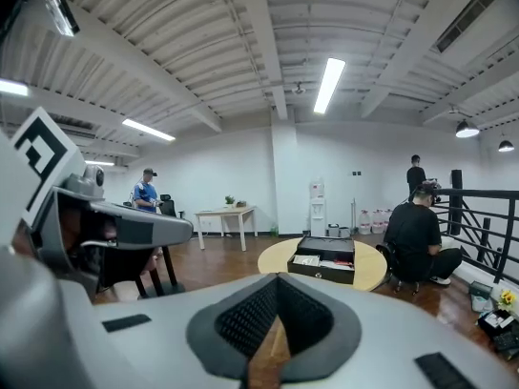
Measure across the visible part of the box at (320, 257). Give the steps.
Physical span ≈ 24.5 cm
Opposite edges: (294, 254), (354, 262)
Apparent span = √((354 - 294)² + (262 - 254)²) = 61 px
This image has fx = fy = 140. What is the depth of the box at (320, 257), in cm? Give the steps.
Depth = focal length × physical span / apparent span = 140 × 24.5 / 61 = 56.2 cm
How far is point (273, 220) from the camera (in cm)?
335.6
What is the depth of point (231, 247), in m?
2.73
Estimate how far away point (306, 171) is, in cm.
312.1
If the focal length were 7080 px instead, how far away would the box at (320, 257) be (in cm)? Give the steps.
Depth = focal length × physical span / apparent span = 7080 × 24.5 / 61 = 2843.6 cm
